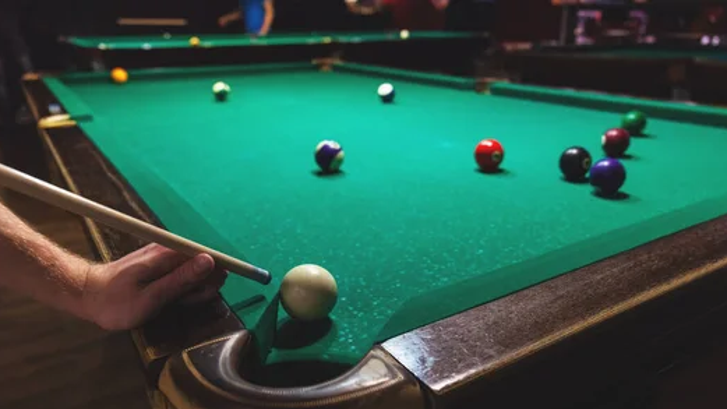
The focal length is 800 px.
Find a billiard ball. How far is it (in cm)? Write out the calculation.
Position in the image: (309, 292)
Edges: (281, 288), (338, 296)
Size in pixels = sqrt((338 - 281)^2 + (296 - 288)^2) = 58 px
Actual size: about 6.3 cm
Distance = focal length * actual size / size in pixels = 800 * 6.3 / 58 = 86.9 cm
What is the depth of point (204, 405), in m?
0.694
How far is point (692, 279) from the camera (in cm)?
93.3
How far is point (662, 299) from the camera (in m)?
0.895
